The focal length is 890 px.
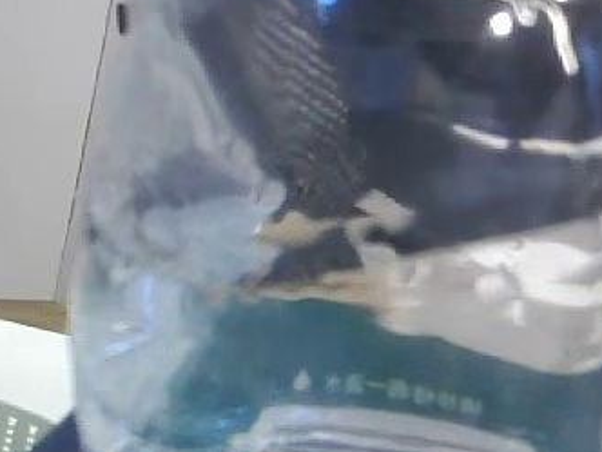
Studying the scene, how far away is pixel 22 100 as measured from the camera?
1677 millimetres

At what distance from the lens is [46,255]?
1809 millimetres

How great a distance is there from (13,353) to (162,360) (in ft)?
1.941

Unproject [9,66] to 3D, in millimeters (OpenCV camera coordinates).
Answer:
(-529, -292, 1647)

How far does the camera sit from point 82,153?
5.702ft

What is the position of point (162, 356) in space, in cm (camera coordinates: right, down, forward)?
(-1.2, 1.2, 8.2)

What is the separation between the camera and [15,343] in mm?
648

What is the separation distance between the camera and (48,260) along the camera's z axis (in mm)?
1814

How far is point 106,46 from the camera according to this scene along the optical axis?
1.658m

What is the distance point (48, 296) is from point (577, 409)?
1.850m

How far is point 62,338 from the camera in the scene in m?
0.670

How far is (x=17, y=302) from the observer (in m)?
1.844

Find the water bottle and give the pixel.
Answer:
(356,235)
